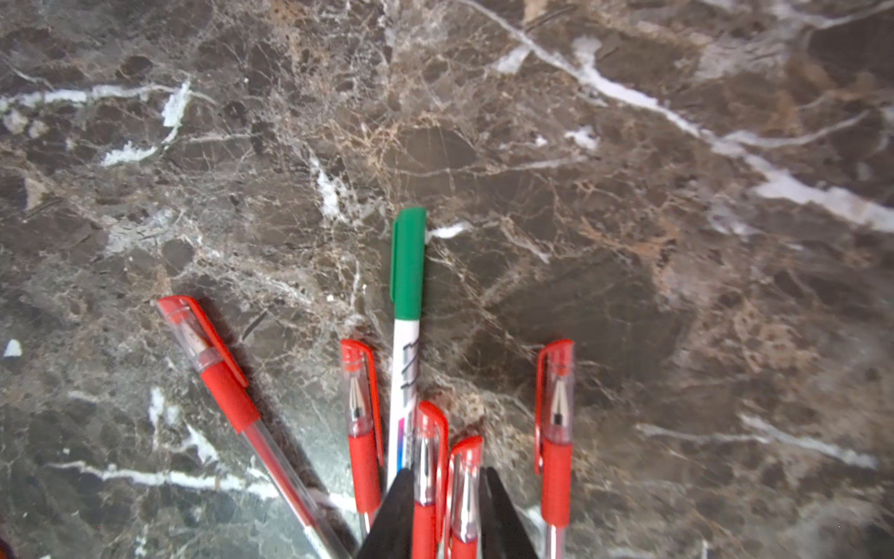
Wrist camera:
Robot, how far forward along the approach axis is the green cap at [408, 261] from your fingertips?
52 mm
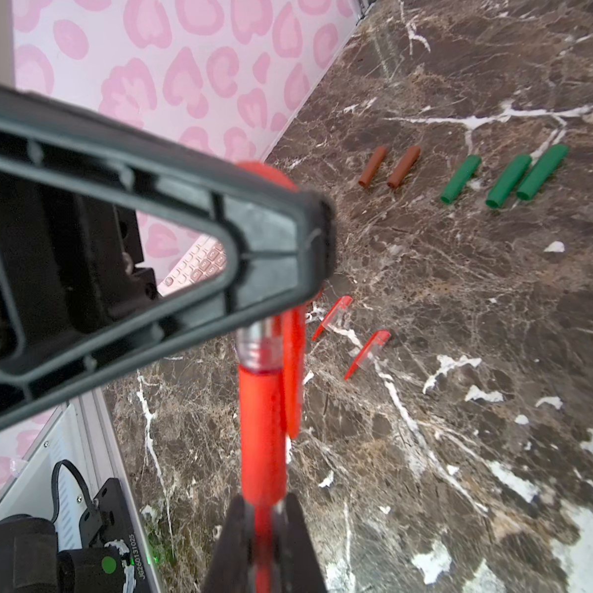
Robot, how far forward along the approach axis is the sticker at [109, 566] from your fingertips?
115 mm
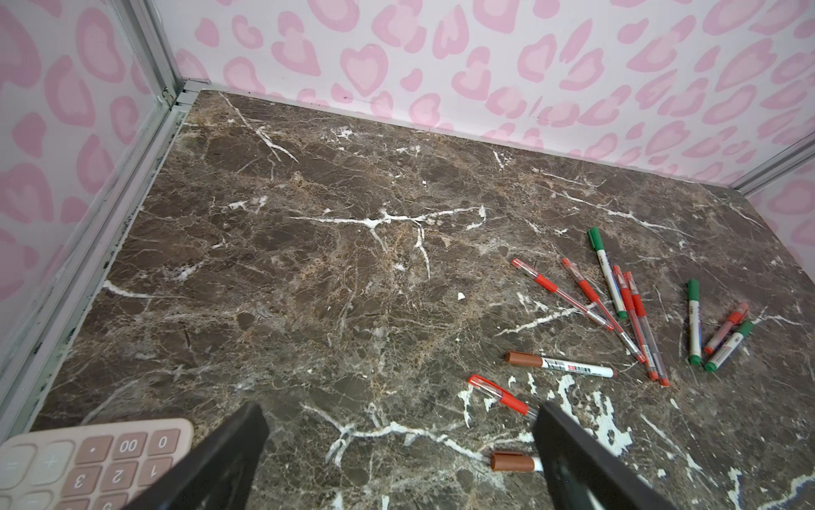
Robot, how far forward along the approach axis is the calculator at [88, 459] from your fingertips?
60 mm
